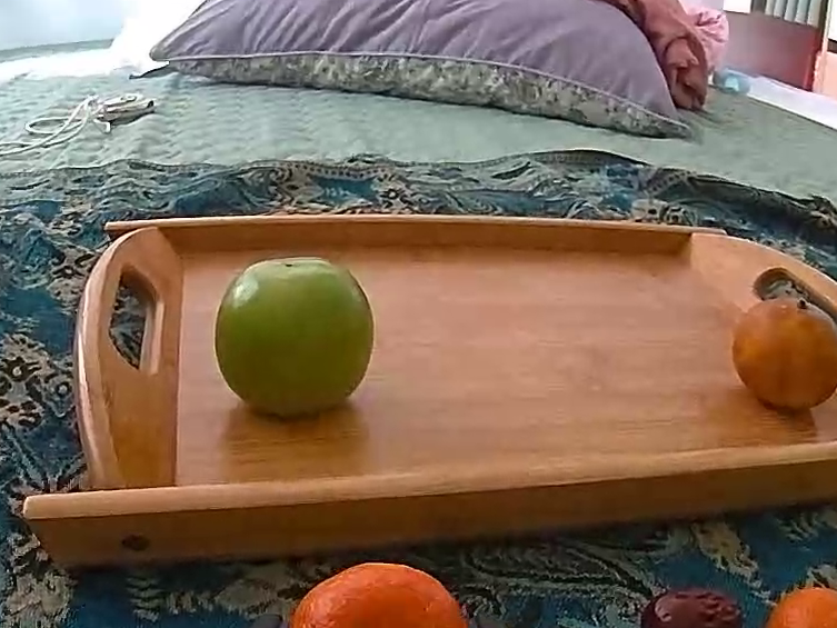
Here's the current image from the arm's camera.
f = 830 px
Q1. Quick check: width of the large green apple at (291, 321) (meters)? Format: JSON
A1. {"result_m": 0.054}

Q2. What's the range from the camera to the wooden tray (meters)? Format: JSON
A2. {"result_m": 0.337}

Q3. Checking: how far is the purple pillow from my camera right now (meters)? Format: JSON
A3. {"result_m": 0.925}

